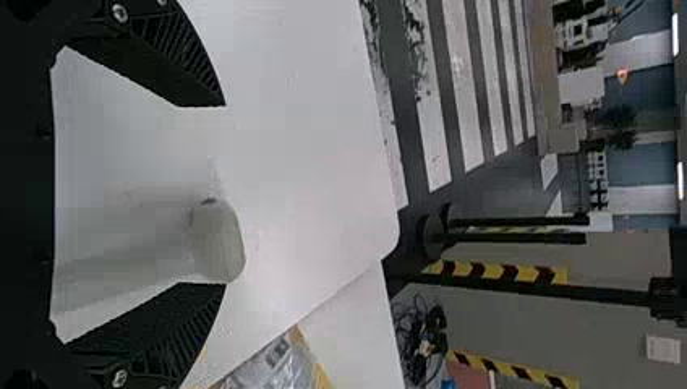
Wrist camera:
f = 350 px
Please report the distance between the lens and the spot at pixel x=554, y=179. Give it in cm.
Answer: 702.5 centimeters, roughly.
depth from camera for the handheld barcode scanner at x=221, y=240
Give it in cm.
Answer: I'd estimate 25.4 centimeters.
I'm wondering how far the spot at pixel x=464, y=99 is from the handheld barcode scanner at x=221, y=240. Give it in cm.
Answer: About 315.8 centimeters, straight-line.
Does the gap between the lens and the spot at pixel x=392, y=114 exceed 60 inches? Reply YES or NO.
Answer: YES
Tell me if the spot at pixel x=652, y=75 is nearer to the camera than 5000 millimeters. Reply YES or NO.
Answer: NO
